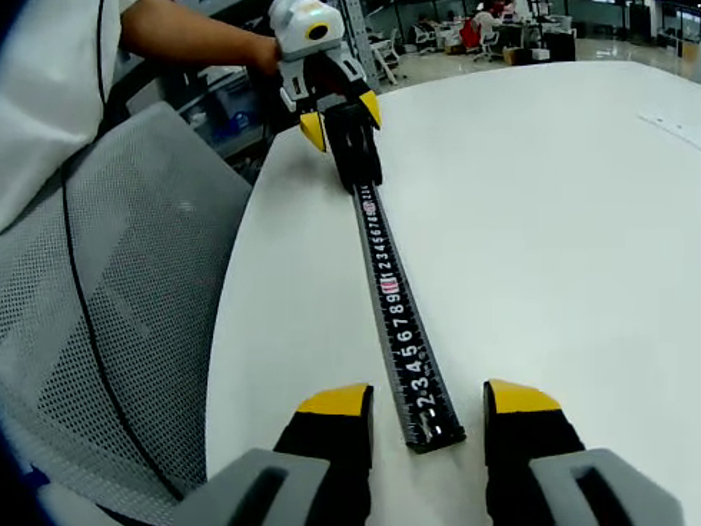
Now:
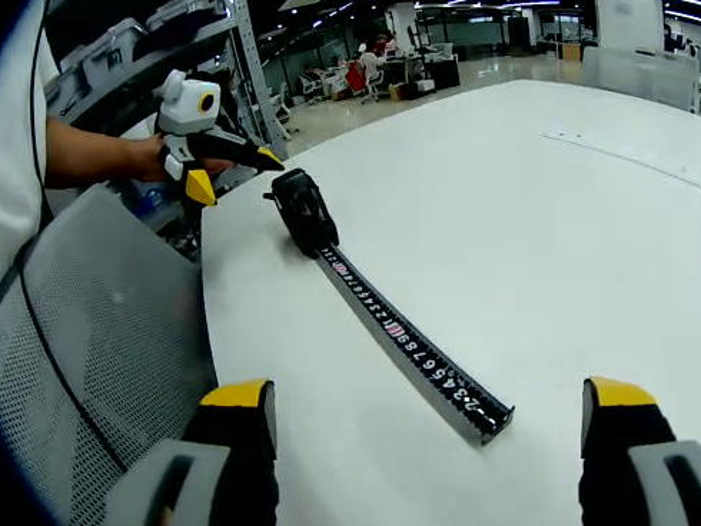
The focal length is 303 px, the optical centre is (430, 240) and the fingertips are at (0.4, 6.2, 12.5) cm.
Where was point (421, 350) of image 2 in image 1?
[404, 317]
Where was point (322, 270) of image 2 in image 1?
[354, 208]
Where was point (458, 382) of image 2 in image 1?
[424, 368]
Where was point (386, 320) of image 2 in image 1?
[386, 273]
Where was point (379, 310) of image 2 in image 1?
[385, 260]
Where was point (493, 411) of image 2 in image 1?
[444, 420]
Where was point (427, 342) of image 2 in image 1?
[414, 309]
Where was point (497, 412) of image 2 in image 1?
[445, 422]
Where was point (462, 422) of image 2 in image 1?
[405, 418]
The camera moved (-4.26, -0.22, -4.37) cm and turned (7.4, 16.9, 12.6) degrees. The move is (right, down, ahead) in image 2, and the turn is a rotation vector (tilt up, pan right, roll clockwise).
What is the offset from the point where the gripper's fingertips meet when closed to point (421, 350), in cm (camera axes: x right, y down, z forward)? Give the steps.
Match in image 1: (404, 317)
Lens distortion: small
Without the rotation = (404, 317) rotated by (-7.4, -16.9, -12.6) degrees = (331, 382)
Parallax in x = 331 - 421 = -90 px
Pixels from centre = 331 - 430 = -99 px
Depth = (focal length · move right - pixels from centre · move ahead) / parallax = (303 · (-4.26) - (-99) · (-4.37)) / (-90) = (-1290.78 - 432.63) / (-90) = -1723.41 / (-90) = 19.1 cm
Right of the camera ≈ -0.6 cm
Down from the camera ≈ 7.3 cm
From the fingertips = (right, down, depth) - fingertips = (-0.6, 7.3, 19.1) - (0.4, 6.2, 12.5) = (-1.0, 1.1, 6.6) cm
Is that point where the fingertips would close? no
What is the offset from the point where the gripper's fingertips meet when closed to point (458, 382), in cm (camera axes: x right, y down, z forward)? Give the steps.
Match in image 1: (424, 368)
Lens distortion: small
Without the rotation = (424, 368) rotated by (-7.4, -16.9, -12.6) degrees = (365, 431)
Parallax in x = 365 - 458 = -93 px
Pixels from centre = 365 - 430 = -65 px
Depth = (focal length · move right - pixels from centre · move ahead) / parallax = (303 · (-4.26) - (-65) · (-4.37)) / (-93) = (-1290.78 - 284.05) / (-93) = -1574.83 / (-93) = 16.9 cm
Right of the camera ≈ 1.7 cm
Down from the camera ≈ 8.6 cm
From the fingertips = (right, down, depth) - fingertips = (1.7, 8.6, 16.9) - (0.4, 6.2, 12.5) = (1.3, 2.4, 4.4) cm
Is that point where the fingertips would close? no
